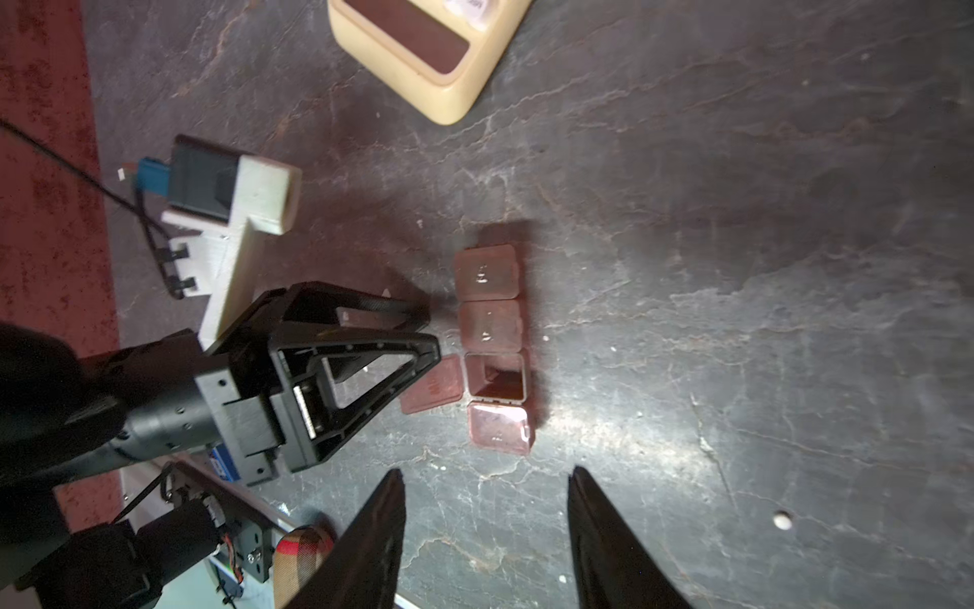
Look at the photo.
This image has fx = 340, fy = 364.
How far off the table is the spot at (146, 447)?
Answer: about 13.3 centimeters
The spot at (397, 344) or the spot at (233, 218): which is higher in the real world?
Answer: the spot at (233, 218)
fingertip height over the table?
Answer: about 12.2 centimeters
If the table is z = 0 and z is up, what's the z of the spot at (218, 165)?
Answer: about 11.2 centimeters
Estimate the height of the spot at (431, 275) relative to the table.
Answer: about 0.0 centimeters
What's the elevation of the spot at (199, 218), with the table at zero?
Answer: about 11.7 centimeters
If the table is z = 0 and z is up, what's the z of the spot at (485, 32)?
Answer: about 2.0 centimeters
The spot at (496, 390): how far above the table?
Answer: about 1.8 centimeters
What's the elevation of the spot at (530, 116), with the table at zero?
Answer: about 0.0 centimeters
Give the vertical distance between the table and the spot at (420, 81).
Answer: about 2.6 centimeters
